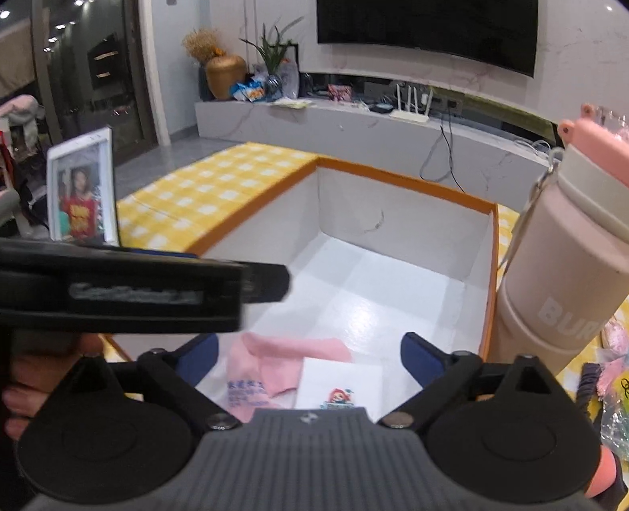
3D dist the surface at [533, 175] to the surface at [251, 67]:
74.8 inches
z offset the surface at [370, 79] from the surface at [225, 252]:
48.7 inches
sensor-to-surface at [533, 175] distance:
42.0 inches
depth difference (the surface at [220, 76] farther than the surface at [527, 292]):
62.7 inches
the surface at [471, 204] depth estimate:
10.7 inches
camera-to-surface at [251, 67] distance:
71.1 inches
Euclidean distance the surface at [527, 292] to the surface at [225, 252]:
8.9 inches
